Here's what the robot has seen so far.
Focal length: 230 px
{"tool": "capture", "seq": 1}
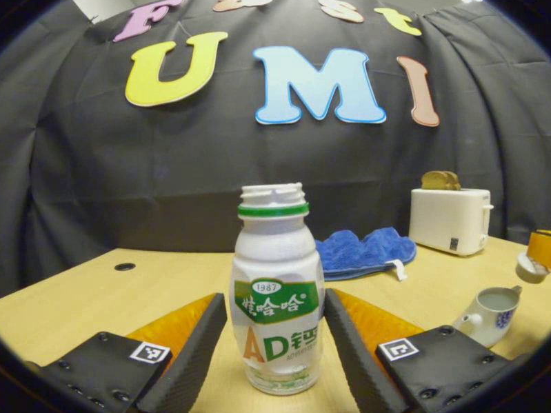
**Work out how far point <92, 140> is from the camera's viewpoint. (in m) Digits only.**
0.505

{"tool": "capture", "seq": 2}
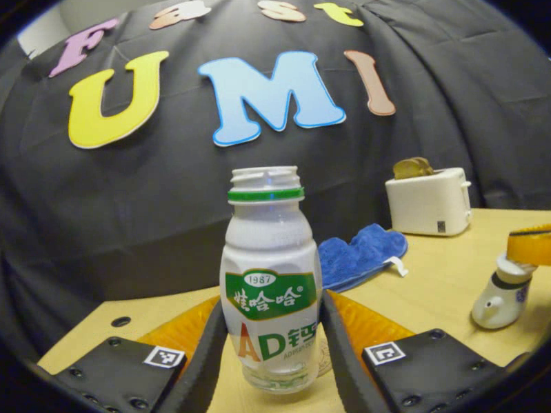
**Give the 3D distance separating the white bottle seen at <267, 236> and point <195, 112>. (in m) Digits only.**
0.532

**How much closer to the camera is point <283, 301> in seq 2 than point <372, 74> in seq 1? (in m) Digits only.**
0.450

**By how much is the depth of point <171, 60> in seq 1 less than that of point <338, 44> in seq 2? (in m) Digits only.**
0.104

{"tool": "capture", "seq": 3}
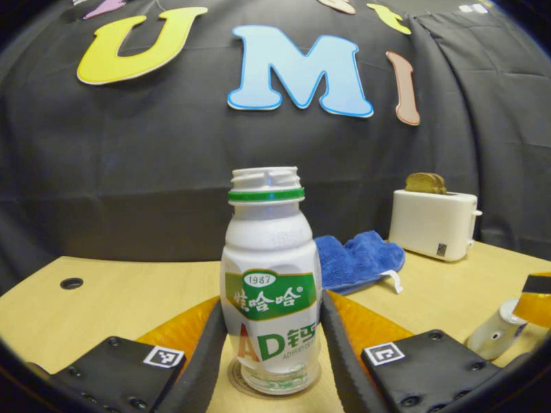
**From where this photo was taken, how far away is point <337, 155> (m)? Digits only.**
0.516

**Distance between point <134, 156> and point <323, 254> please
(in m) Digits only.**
0.445

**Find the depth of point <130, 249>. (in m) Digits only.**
0.409

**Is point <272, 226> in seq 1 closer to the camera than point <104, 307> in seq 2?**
yes

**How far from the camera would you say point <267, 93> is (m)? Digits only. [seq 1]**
0.536

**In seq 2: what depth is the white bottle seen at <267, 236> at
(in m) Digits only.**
0.103

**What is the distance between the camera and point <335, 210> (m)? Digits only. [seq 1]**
0.580

